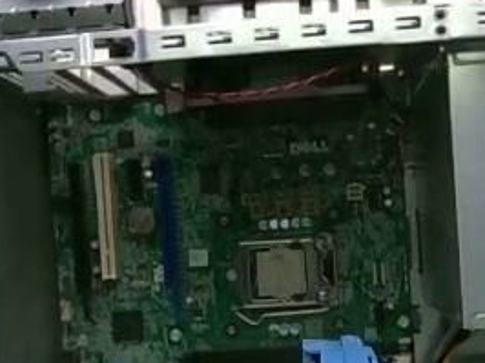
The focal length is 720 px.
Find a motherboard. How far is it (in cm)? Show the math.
Location: (228, 232)
Edges: (61, 279), (409, 257)
Span in the image = sqrt((409 - 61)^2 + (279 - 257)^2) = 349 px
Physical span ≈ 24.0 cm
Depth = focal length * physical span / span in the image = 720 * 24.0 / 349 = 49.5 cm
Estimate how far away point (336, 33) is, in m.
0.333
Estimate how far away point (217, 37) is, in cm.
33.5
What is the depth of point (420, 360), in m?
0.499
